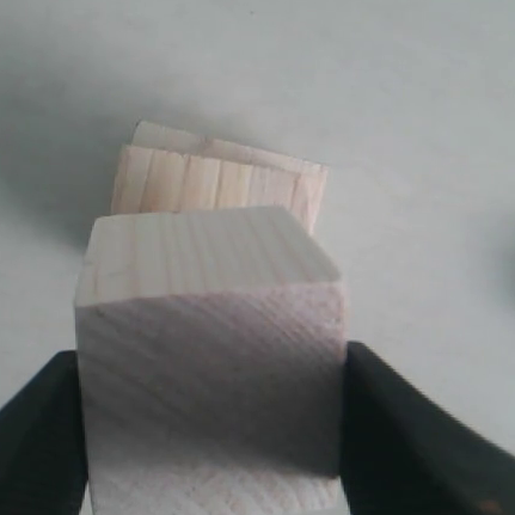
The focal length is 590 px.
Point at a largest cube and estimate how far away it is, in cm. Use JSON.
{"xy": [210, 343], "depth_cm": 10.5}
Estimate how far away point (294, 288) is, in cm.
10.4
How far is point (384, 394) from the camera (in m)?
0.095
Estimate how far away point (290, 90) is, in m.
0.309
